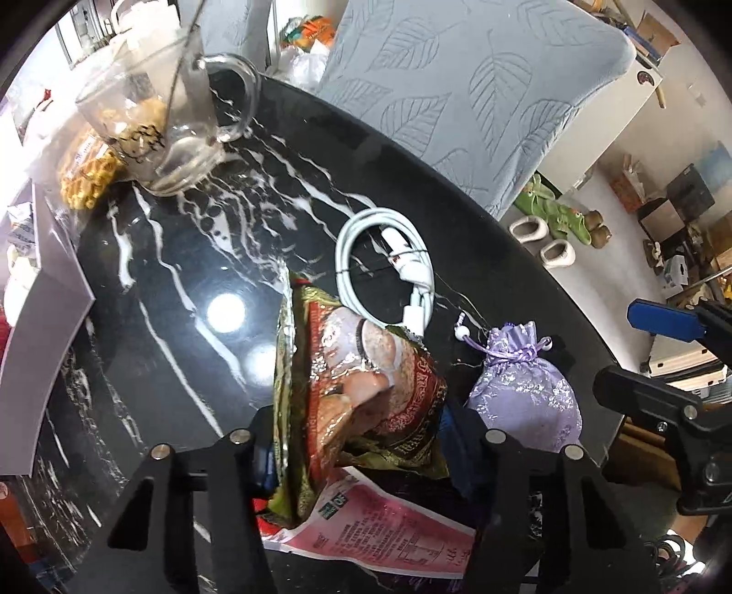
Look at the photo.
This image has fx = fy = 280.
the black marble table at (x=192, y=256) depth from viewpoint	15 centimetres.
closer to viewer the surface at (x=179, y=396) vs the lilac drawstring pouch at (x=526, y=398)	The lilac drawstring pouch at (x=526, y=398).
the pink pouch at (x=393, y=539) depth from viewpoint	10 centimetres.
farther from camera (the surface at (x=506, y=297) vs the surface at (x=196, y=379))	The surface at (x=506, y=297).
